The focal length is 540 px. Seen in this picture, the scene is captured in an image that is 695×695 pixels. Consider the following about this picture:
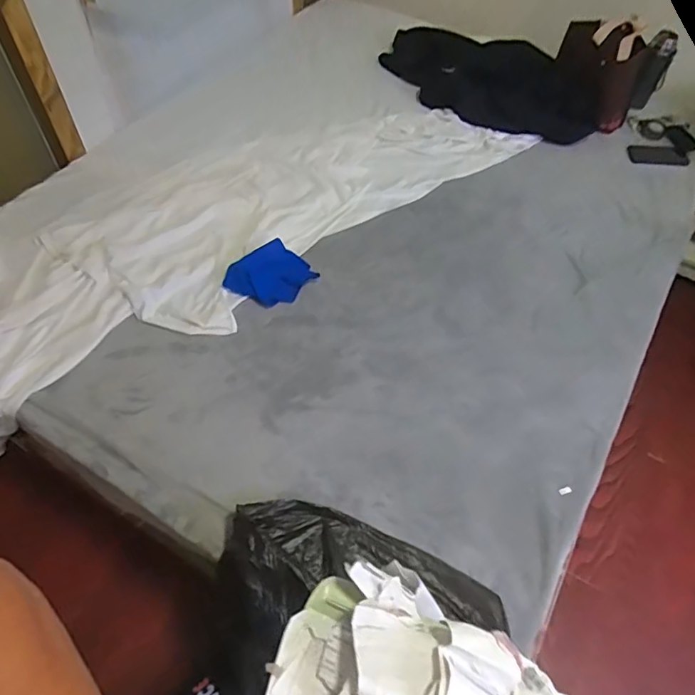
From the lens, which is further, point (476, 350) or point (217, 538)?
point (476, 350)

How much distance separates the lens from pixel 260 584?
82.5cm

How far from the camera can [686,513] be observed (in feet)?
4.734

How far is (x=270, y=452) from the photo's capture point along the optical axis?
3.313 ft

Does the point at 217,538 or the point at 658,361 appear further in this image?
the point at 658,361

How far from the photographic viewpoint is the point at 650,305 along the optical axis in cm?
129.5

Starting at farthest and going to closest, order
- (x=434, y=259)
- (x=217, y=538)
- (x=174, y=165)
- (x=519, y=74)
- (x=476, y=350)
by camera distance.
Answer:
(x=519, y=74) > (x=174, y=165) > (x=434, y=259) > (x=476, y=350) > (x=217, y=538)

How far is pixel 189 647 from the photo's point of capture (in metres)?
1.171

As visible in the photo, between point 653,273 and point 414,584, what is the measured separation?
1096 millimetres

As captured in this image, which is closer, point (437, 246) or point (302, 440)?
point (302, 440)

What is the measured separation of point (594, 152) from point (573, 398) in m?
0.963

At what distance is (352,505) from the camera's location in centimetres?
96.7

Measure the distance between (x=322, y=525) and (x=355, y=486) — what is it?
93 millimetres

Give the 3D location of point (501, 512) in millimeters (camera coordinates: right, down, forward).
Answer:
(279, 298, 969)

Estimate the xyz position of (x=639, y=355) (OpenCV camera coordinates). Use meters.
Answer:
(0.645, 0.018, 1.186)

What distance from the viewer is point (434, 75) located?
5.873 feet

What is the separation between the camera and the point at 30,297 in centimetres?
116.8

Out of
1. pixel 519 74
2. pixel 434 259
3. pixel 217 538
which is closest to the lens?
pixel 217 538

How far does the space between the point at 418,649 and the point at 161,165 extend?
1377 millimetres

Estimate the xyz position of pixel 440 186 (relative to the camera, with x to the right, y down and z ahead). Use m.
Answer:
(0.264, -0.456, 1.523)

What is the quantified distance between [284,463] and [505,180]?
106.9cm

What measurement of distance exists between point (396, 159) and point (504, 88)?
0.470 metres

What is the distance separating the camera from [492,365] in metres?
1.162
